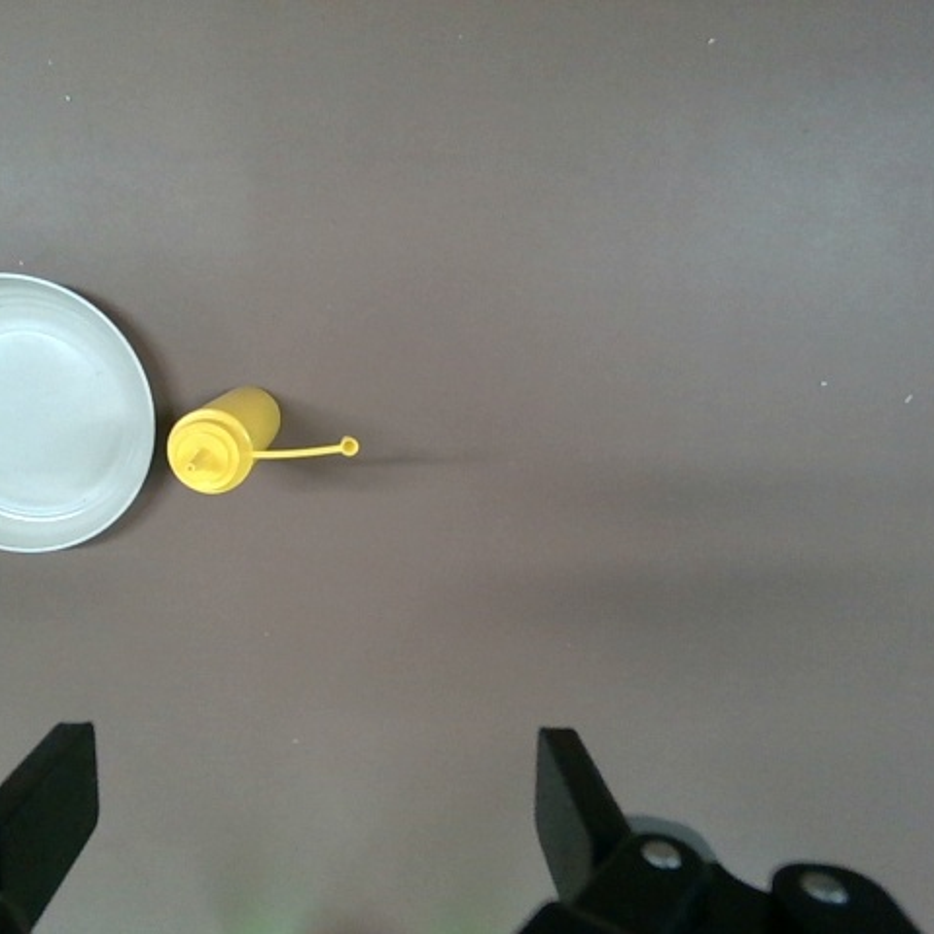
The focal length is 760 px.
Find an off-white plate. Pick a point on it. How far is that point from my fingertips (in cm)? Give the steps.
Where the fingertips would meet: at (322, 744), depth ≈ 16.4 cm
Off-white plate: at (14, 417), depth ≈ 54.5 cm
Ahead = object depth − fingertip depth = 54.5 − 16.4 = 38.1 cm
Right of the fingertips ≈ -24.9 cm
Down from the fingertips ≈ -9.8 cm
Total distance = √(ahead² + right² + down²) = √(38.1² + (-24.9)² + (-9.8)²) = 46.6 cm
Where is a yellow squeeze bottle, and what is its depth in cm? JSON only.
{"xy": [218, 442], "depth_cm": 40.3}
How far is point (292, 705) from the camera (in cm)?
60.3
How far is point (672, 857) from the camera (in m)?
0.102
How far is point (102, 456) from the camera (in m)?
0.548
